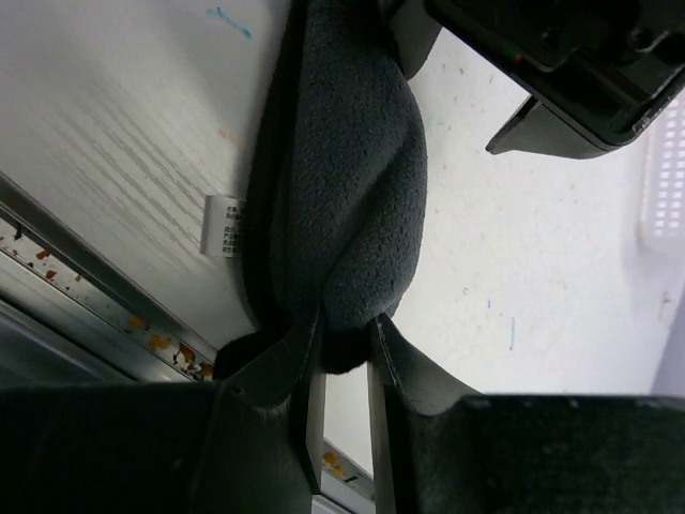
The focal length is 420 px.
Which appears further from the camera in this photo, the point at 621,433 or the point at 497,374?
the point at 497,374

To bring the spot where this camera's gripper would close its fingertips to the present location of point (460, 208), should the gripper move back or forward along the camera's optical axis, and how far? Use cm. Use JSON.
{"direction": "forward", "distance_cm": 8.9}

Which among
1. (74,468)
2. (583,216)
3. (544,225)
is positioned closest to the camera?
(74,468)

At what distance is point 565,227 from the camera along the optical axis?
1.114ft

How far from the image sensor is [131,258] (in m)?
0.128

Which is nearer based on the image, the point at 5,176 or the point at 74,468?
the point at 74,468

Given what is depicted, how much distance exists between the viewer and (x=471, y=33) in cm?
9.3

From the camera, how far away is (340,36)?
148 millimetres

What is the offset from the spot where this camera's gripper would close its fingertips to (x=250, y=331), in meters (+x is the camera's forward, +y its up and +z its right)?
(0.010, -0.008, -0.036)

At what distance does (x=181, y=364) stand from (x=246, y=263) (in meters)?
0.041

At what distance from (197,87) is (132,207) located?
44 millimetres

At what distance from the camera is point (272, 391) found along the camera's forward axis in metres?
0.075

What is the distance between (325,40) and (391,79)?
2.7cm

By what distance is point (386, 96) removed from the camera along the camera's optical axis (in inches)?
5.96

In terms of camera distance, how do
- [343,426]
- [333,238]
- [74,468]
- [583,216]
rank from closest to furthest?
[74,468], [333,238], [343,426], [583,216]

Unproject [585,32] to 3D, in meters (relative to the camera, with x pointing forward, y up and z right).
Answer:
(0.083, 0.046, 0.047)

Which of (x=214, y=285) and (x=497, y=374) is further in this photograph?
(x=497, y=374)

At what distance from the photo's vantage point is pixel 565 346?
371 mm

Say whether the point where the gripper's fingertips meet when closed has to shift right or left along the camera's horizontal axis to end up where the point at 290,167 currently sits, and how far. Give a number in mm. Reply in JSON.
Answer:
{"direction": "left", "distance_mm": 19}

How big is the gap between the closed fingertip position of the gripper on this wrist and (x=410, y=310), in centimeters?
7.8

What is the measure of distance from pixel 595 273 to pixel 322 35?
362 mm

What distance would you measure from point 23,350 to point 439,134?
0.633ft

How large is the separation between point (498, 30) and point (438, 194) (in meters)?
0.137

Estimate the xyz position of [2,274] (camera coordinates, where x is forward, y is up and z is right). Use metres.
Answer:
(0.108, -0.003, -0.090)

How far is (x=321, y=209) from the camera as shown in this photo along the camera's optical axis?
14.2cm

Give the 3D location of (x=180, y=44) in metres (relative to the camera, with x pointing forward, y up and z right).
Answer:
(0.129, 0.068, -0.053)

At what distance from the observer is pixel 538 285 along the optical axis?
319mm
